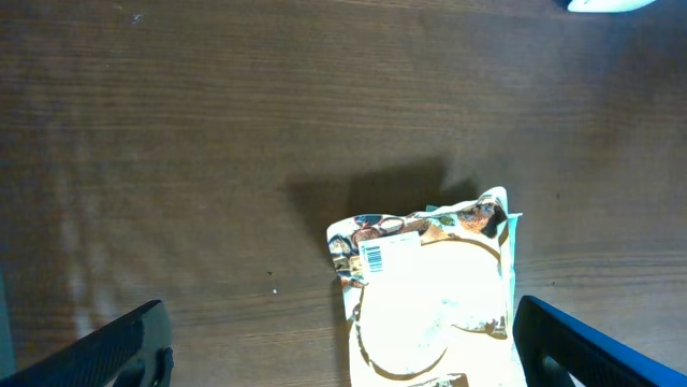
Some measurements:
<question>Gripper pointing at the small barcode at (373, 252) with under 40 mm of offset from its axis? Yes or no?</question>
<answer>No.</answer>
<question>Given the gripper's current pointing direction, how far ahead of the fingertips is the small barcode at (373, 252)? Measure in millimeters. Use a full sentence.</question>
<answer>In the pointing direction, the distance still to close between the jaws and the small barcode at (373, 252) is 158 mm.</answer>
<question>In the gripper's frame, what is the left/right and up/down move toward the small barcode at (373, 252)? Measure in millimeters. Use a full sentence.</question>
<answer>The alignment correction needed for the small barcode at (373, 252) in the gripper's own frame is 24 mm to the right and 89 mm down.</answer>
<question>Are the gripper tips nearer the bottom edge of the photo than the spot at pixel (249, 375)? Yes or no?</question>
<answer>No.</answer>
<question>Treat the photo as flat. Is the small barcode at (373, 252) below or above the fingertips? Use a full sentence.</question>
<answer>In the photo, the small barcode at (373, 252) is above the fingertips.</answer>
